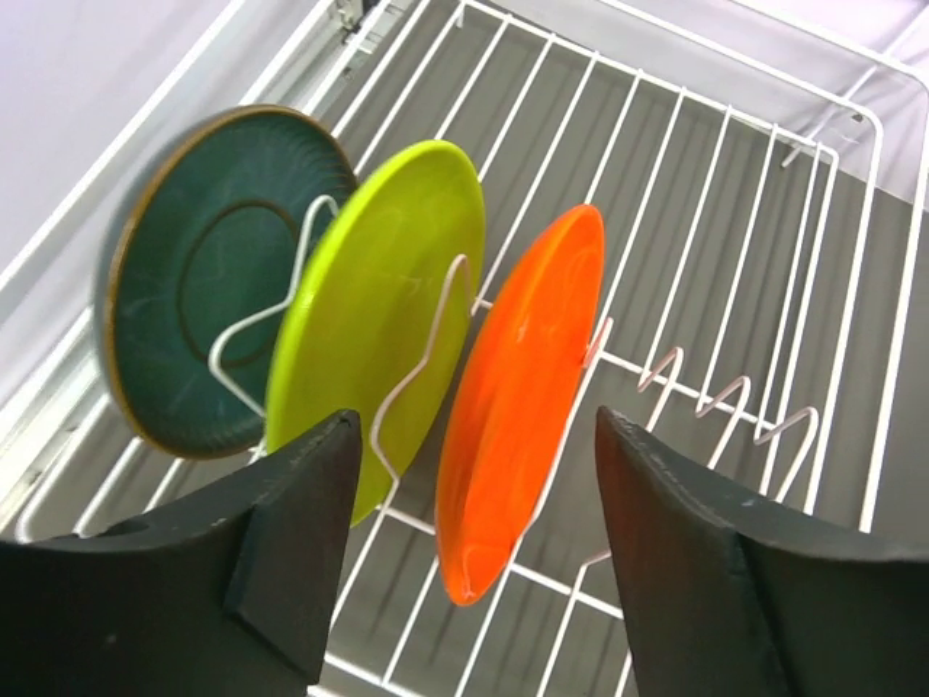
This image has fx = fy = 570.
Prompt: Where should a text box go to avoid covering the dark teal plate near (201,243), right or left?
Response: Right

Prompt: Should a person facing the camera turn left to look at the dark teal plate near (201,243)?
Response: No

